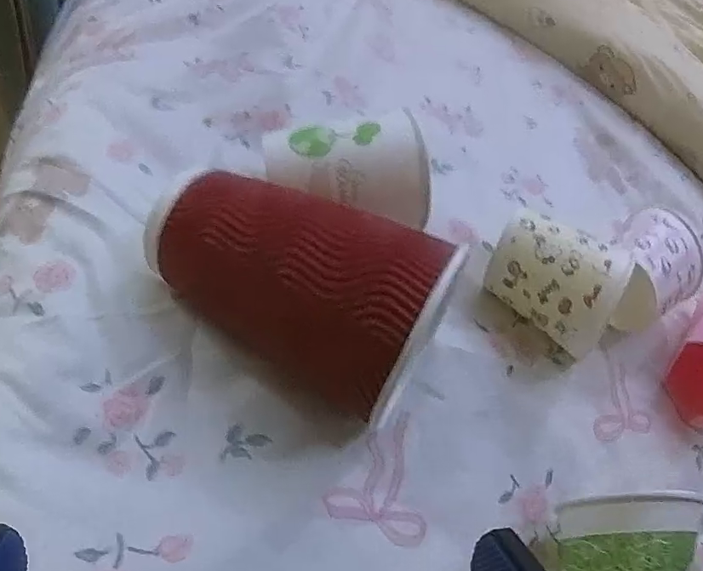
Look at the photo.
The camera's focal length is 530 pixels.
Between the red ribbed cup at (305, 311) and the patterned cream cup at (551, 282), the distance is 5.3 inches.
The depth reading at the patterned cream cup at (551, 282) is 10.0 inches.
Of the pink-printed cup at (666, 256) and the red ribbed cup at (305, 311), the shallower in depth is the red ribbed cup.
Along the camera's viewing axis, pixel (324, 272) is 7.5 inches out.
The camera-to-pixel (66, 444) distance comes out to 7.2 inches.
